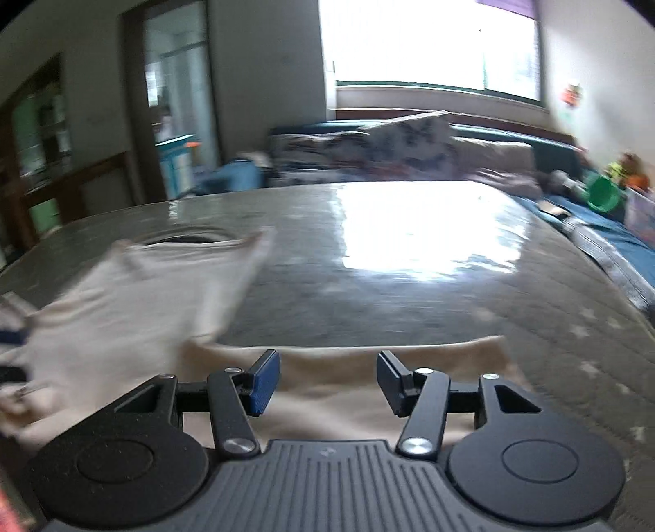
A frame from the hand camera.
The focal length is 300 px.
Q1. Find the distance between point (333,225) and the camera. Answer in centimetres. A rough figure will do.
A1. Roughly 42 centimetres.

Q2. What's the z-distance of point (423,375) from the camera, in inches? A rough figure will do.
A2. Depth: 4 inches.

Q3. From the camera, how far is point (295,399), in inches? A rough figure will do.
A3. About 7 inches.

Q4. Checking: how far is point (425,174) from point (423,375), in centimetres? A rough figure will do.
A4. It comes to 180 centimetres.

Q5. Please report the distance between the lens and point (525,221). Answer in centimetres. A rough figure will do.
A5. I'd estimate 41 centimetres.

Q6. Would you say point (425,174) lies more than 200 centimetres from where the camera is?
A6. no

